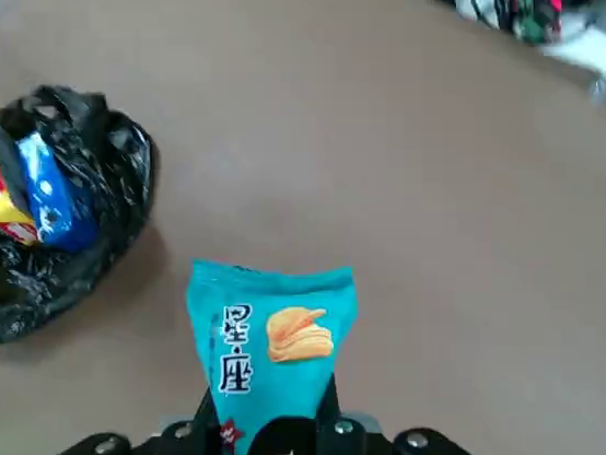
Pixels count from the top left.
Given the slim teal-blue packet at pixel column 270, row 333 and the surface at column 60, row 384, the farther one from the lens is the surface at column 60, row 384.
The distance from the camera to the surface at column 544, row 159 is 52.7 centimeters.
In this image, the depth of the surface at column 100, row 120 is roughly 61.5 centimeters.
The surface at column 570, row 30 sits 56.9 centimeters from the camera.
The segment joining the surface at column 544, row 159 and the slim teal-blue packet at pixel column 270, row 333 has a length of 51.9 centimeters.
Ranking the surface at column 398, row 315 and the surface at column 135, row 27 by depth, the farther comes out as the surface at column 135, row 27.
